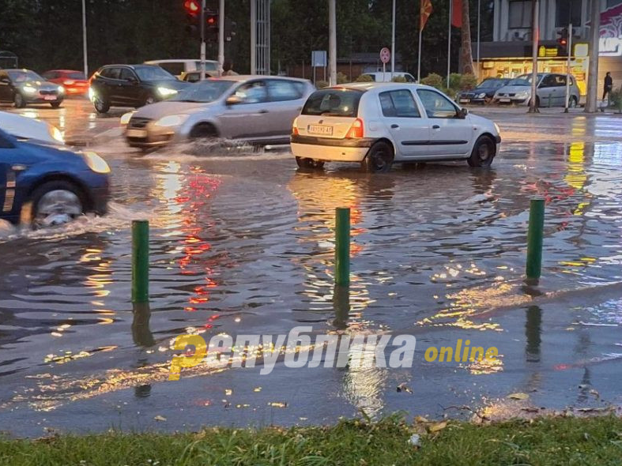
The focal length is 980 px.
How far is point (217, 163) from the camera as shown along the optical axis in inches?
729

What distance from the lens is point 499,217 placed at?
11998 millimetres

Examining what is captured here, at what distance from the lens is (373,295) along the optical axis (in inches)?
309

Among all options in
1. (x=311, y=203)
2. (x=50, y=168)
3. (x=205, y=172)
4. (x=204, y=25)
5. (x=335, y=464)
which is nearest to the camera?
(x=335, y=464)

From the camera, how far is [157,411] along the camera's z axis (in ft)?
16.8

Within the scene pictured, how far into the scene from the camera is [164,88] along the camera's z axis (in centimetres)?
3302

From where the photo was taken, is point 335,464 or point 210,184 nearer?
point 335,464

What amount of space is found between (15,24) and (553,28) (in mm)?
36250

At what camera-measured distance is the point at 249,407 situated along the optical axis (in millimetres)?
5192

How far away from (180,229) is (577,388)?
6.26m

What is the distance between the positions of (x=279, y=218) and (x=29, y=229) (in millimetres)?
2968

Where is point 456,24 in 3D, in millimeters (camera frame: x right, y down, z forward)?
(7763, -11118, 52059)

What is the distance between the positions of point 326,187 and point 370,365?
9.04 meters

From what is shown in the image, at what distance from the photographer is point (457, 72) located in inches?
3017

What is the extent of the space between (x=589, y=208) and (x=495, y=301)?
5.68m

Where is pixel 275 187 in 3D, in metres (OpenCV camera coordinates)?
(-0.54, -0.69, 14.85)

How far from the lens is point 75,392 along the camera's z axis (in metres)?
5.48

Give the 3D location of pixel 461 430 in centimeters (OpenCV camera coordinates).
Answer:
(69, 91, 451)

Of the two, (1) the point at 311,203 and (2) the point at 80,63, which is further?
(2) the point at 80,63

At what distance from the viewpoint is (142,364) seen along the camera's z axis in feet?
19.8

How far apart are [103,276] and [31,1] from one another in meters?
65.3

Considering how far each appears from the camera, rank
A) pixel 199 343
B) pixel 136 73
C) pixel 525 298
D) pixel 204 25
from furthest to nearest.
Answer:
pixel 136 73 → pixel 204 25 → pixel 525 298 → pixel 199 343

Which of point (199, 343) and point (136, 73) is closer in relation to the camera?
point (199, 343)
